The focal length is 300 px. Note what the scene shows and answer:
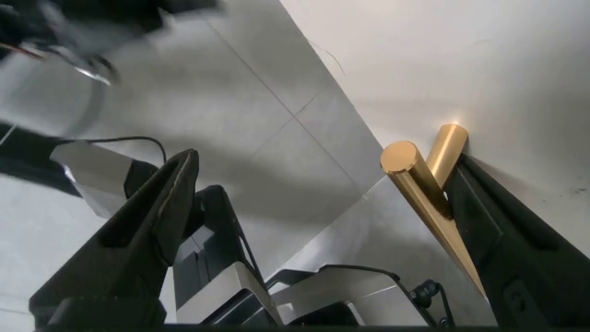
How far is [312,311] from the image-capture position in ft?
2.370

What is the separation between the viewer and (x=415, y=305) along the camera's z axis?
2.235 ft

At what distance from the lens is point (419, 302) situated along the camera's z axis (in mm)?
705

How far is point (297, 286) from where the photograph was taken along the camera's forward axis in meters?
0.784

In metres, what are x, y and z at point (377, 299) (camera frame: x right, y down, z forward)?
(0.193, 0.313, 0.705)

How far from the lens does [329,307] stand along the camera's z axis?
72.2 centimetres

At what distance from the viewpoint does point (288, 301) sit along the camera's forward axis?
2.483 ft

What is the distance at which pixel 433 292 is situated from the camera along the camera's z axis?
2.309 ft

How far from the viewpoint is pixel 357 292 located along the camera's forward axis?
28.53 inches
